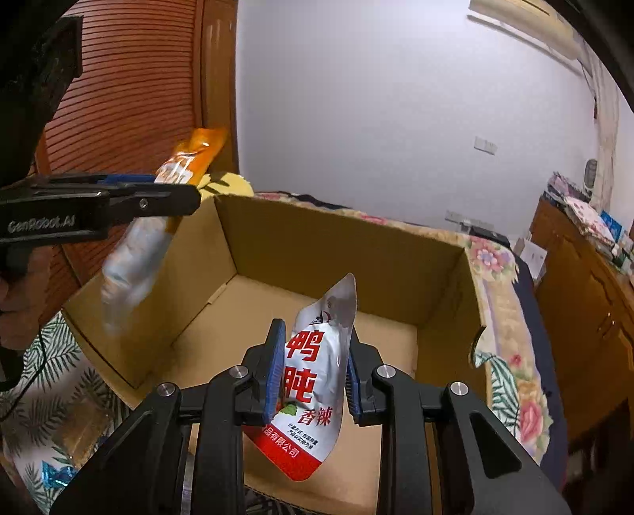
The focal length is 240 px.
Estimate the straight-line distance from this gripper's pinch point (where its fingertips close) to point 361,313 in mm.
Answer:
186

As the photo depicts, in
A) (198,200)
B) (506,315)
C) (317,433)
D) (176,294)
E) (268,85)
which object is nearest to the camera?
(317,433)

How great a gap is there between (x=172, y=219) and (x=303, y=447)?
13.8 cm

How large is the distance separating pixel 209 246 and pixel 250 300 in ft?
0.30

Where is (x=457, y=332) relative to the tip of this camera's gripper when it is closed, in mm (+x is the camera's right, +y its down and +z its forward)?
(120, 21, 41)

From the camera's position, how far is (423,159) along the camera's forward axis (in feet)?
4.87

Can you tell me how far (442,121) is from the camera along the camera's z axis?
1.27 meters

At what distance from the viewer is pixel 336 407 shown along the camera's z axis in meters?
0.09

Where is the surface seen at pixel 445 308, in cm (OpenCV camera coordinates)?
(13.4, 4.5, 21.3)

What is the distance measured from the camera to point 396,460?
4.2 cm

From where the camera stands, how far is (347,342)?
98mm

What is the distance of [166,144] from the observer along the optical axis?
0.75m

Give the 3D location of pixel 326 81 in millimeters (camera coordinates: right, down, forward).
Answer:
(116, -1279, 1378)

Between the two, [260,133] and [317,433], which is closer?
[317,433]

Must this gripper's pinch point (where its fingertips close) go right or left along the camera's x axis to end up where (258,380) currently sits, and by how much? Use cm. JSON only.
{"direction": "left", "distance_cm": 1.9}

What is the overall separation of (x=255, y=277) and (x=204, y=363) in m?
0.14

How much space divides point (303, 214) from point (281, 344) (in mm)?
179

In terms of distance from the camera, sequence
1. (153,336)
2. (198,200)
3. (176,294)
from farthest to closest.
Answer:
(176,294) > (153,336) > (198,200)

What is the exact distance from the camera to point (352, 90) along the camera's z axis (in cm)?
136.6

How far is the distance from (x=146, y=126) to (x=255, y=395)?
3.158ft

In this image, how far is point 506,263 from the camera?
830mm

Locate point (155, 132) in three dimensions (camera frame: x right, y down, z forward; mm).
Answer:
(-577, -487, 681)

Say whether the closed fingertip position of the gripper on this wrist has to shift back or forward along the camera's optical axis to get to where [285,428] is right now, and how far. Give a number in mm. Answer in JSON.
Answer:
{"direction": "back", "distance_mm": 42}

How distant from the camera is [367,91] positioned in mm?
1335

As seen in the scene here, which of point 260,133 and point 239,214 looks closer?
point 239,214

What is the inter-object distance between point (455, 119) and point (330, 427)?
181.8 cm

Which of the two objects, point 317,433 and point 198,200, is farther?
point 198,200
